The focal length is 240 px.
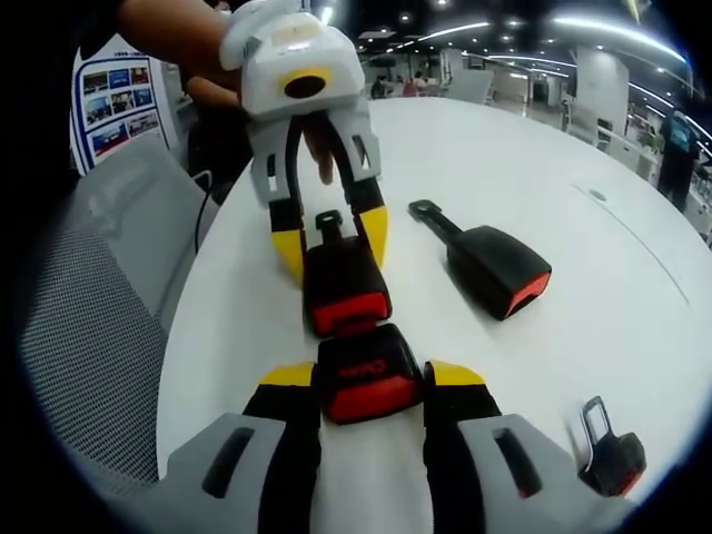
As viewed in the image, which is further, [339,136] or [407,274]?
[407,274]

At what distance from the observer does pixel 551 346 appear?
11.3 centimetres

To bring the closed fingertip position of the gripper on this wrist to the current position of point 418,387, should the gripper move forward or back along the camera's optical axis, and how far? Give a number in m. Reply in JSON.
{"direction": "back", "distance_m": 0.025}

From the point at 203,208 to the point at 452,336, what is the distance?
35.7 centimetres

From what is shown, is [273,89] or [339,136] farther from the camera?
[339,136]

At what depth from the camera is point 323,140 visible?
0.557ft

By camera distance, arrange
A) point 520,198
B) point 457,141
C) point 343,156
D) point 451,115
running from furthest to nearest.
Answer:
point 451,115 → point 457,141 → point 520,198 → point 343,156

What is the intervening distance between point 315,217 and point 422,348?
0.587 ft

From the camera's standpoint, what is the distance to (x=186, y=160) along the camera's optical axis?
49.83 inches

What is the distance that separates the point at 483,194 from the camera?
0.871ft

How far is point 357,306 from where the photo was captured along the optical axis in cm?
13.2

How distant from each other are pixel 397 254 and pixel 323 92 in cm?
13.9

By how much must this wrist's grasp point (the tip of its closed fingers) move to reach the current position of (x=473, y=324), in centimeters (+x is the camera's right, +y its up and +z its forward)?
(7.0, 2.2, 1.5)

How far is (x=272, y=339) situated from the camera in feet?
0.496

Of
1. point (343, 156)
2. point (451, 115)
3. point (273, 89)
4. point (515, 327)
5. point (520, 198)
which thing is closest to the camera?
point (273, 89)

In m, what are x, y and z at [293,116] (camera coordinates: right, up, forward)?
(-0.047, 0.101, 0.133)

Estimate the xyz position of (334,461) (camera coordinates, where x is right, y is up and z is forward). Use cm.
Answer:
(-1.4, -10.3, 9.0)

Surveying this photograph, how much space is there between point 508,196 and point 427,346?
24.2 cm

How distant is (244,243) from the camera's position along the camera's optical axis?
0.812ft

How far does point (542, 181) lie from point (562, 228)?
14.9 cm

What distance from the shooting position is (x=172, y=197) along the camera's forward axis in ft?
0.826

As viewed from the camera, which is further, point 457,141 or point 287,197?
point 457,141

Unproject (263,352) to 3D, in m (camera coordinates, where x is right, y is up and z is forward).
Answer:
(-0.068, -0.061, 0.144)

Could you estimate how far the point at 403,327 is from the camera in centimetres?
14.8

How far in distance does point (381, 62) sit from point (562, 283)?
18.235ft

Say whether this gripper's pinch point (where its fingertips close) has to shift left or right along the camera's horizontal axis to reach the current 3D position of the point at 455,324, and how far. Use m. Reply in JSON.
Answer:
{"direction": "right", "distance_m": 0.058}

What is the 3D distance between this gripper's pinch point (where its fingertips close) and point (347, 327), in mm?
29
